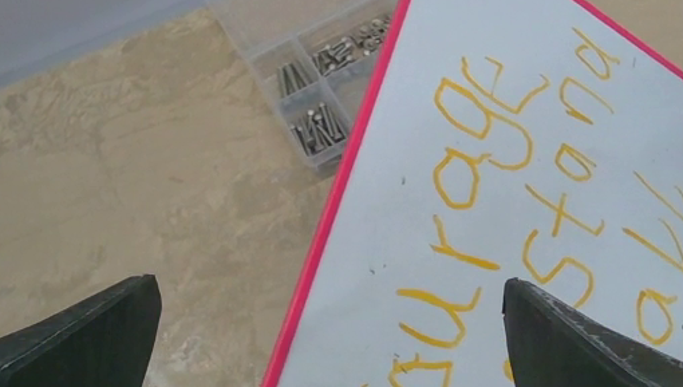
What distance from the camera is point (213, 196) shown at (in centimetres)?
50.0

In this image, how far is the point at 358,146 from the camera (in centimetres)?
29.1

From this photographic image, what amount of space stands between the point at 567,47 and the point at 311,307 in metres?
0.24

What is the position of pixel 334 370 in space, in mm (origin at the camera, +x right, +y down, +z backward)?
(-3, 80, -260)

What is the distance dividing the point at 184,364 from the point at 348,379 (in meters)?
0.22

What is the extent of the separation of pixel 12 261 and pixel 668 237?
20.40 inches

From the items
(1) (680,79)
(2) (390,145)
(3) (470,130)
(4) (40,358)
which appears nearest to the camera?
(4) (40,358)

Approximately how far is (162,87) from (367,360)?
0.39 m

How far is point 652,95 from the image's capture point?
399mm

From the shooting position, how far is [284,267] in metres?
0.46

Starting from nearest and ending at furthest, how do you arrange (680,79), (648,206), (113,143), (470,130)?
(470,130)
(648,206)
(680,79)
(113,143)

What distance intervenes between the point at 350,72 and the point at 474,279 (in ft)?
0.90

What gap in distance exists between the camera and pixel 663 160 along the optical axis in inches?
15.31

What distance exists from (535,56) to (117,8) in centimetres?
44.5

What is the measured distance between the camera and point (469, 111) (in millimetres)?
327

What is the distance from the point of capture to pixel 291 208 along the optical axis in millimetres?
484

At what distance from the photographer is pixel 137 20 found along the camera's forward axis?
60.9cm

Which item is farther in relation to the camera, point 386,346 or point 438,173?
point 438,173

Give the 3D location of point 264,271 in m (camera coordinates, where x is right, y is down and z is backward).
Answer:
(-0.061, 0.062, -0.463)

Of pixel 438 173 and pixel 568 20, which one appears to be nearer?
pixel 438 173

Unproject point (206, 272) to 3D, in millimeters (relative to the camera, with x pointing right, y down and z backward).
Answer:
(-109, 64, -469)

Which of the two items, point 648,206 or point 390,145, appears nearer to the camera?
point 390,145

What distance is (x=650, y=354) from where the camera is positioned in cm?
9.4
